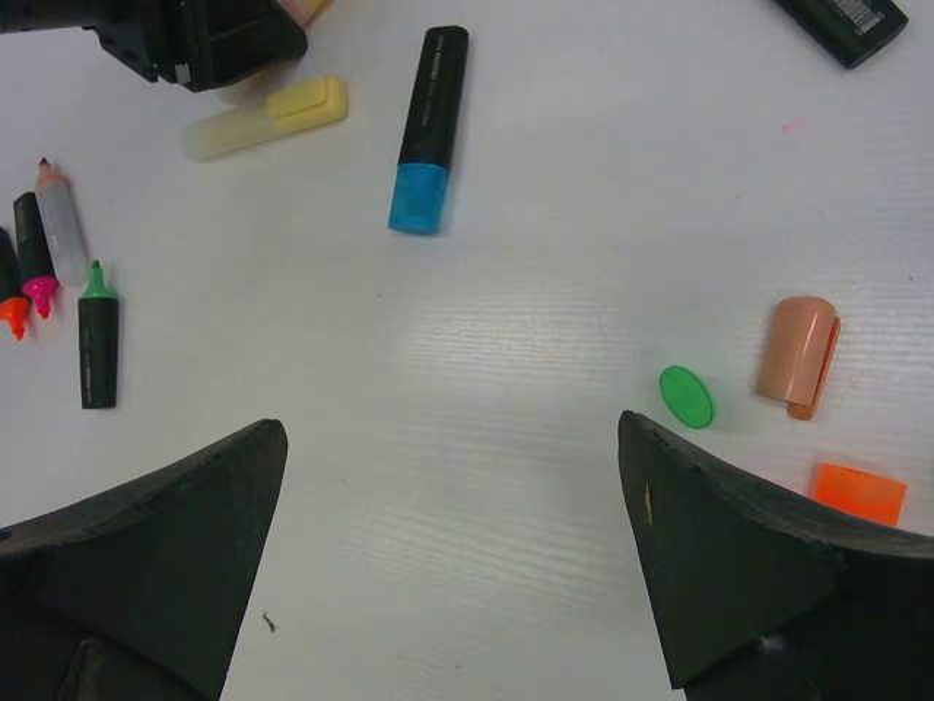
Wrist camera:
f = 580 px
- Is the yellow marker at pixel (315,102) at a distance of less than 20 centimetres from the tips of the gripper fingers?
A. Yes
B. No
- B
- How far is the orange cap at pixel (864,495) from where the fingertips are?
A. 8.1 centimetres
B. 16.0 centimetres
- B
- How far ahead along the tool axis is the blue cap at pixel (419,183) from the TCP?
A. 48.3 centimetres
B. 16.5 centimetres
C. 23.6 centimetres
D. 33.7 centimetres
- B
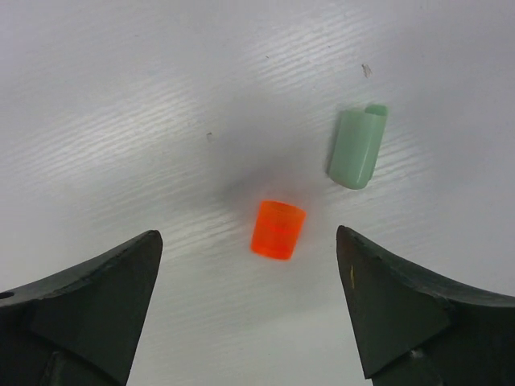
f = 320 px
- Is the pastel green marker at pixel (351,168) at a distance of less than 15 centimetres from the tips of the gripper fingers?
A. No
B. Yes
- B
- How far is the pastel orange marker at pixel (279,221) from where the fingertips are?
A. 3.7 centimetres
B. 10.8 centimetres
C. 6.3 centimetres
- A
